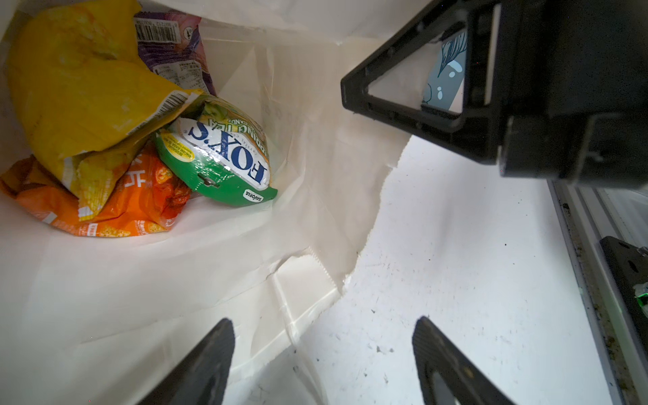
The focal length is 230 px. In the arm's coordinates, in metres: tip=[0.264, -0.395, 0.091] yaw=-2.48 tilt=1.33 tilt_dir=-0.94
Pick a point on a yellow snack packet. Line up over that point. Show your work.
Yellow snack packet: pixel (91, 100)
Spot straight below the gripper: (304, 380)
Offset right in the image ≈ -0.163 m
Offset up in the image ≈ 0.118 m
Image right, in the arm's axes = (cos(yaw), sin(yaw)) = (cos(-2.48), sin(-2.48)) = (-0.789, -0.614)
Image up, in the arm's axes = (-sin(yaw), cos(yaw)) = (0.614, -0.789)
Move = offset right × image right + offset up × image up = -0.163 × (-0.789, -0.614) + 0.118 × (0.614, -0.789) = (0.201, 0.007) m
Goal = tip + move = (0.264, -0.395) + (0.201, 0.007) = (0.465, -0.388) m
Distance to move = √(0.201² + 0.007²) = 0.201 m
Lined up before the move (within 0.02 m)? 0.201 ≥ 0.02, so no
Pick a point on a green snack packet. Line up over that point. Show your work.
Green snack packet: pixel (212, 149)
Spot straight below the gripper: (304, 380)
Offset right in the image ≈ -0.093 m
Offset up in the image ≈ 0.132 m
Image right, in the arm's axes = (cos(yaw), sin(yaw)) = (cos(-2.48), sin(-2.48)) = (-0.789, -0.614)
Image up, in the arm's axes = (-sin(yaw), cos(yaw)) = (0.614, -0.789)
Move = offset right × image right + offset up × image up = -0.093 × (-0.789, -0.614) + 0.132 × (0.614, -0.789) = (0.154, -0.047) m
Goal = tip + move = (0.264, -0.395) + (0.154, -0.047) = (0.418, -0.442) m
Distance to move = √(0.154² + (-0.047)²) = 0.161 m
Lined up before the move (within 0.02 m)? 0.161 ≥ 0.02, so no
